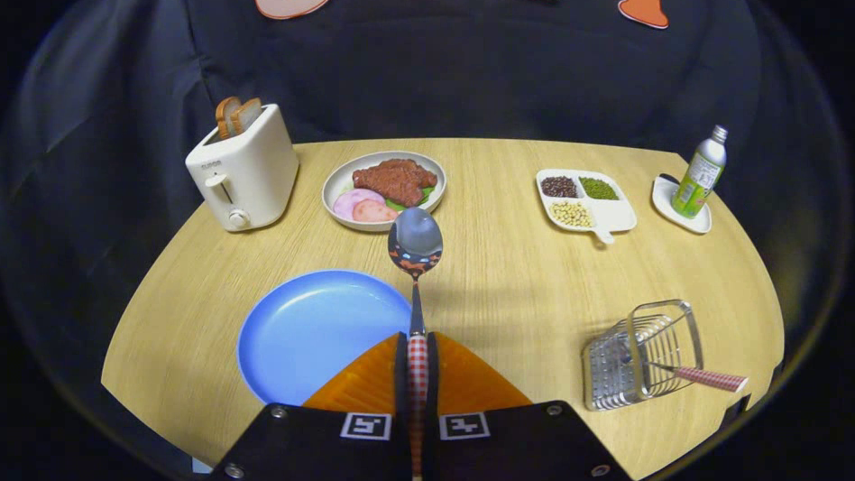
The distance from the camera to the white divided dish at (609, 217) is 37.0 cm.
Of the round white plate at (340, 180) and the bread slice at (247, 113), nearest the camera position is the bread slice.
